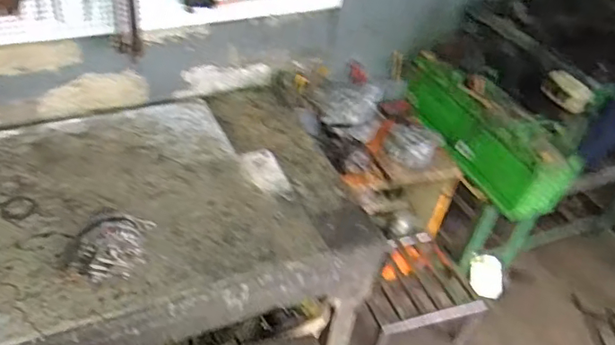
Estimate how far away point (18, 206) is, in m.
1.262
